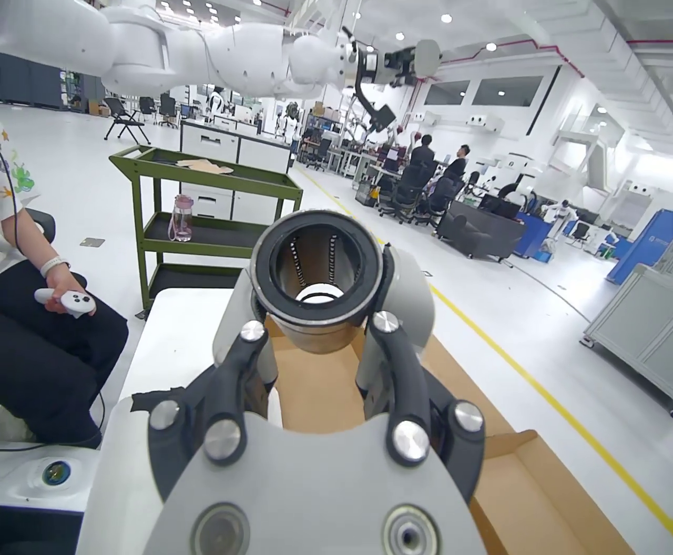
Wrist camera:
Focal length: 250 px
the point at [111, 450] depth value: 257mm
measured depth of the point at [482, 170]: 3643mm
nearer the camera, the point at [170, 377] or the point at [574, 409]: the point at [170, 377]
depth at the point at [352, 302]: 100mm
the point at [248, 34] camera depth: 415mm
